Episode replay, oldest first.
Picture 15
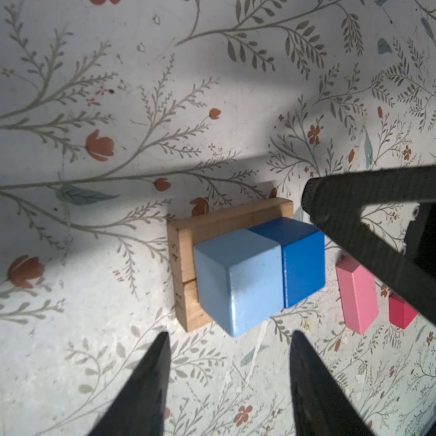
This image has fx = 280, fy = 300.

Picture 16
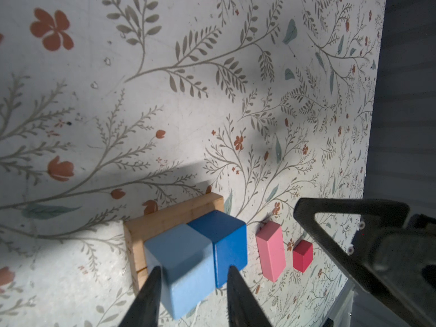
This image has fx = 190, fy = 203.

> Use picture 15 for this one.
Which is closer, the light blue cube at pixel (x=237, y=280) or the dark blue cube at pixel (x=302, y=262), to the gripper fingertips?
The light blue cube, it's closer.
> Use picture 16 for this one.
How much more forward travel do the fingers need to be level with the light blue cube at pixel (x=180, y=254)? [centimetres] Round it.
Around 1 centimetre forward.
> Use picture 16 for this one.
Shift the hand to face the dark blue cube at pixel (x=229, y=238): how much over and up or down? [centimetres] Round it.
Approximately 2 centimetres to the right and 0 centimetres up.
